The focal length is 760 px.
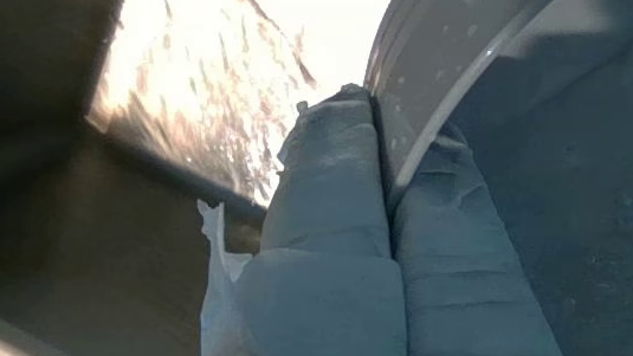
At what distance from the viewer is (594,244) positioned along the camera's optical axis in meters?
0.202

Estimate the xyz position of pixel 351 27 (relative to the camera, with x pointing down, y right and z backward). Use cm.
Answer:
(-9.4, 2.2, -47.7)

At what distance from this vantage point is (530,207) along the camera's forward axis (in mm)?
197

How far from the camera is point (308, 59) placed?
485mm

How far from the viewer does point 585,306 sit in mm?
201

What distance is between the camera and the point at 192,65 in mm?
496

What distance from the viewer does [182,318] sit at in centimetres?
39.3

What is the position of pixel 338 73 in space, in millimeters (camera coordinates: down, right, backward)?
(-66, 14, -485)

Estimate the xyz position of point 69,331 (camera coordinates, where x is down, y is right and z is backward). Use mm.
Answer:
(71, -114, -351)

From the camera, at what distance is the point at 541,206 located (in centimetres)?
19.8

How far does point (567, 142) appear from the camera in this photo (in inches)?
7.65

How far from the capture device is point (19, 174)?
1.477 ft
